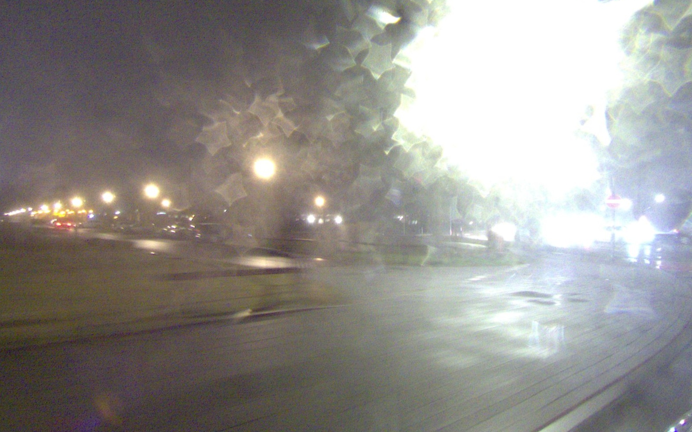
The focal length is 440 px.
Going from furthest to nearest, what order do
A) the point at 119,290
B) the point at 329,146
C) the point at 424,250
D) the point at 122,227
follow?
1. the point at 122,227
2. the point at 329,146
3. the point at 424,250
4. the point at 119,290

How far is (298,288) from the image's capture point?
8797 mm

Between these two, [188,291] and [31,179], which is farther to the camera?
[31,179]

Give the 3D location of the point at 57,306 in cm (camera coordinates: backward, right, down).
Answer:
(-614, -424, 128)

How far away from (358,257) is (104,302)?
1227 cm

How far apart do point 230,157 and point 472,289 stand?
146 feet

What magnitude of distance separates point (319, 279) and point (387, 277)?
1906 millimetres

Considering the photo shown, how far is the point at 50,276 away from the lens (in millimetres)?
9520

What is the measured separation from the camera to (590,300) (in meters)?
8.53

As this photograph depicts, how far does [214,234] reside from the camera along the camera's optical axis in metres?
33.1

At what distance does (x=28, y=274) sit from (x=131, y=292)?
428 cm

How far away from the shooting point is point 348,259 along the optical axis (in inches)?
686

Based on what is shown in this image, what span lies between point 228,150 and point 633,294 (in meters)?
42.1

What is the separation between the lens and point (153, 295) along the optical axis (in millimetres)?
7282

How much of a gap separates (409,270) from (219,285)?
6376mm

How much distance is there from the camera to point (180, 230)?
3894 cm

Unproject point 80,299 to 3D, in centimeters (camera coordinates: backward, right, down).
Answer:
(-673, -427, 129)

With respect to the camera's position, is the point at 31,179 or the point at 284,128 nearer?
the point at 284,128

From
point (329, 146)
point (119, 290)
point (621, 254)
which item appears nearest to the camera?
point (119, 290)

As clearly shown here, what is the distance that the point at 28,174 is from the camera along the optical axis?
32810 mm

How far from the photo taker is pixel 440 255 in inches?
710

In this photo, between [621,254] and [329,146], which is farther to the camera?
[329,146]

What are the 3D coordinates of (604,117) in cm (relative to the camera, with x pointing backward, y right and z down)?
(-1924, 1097, -404)
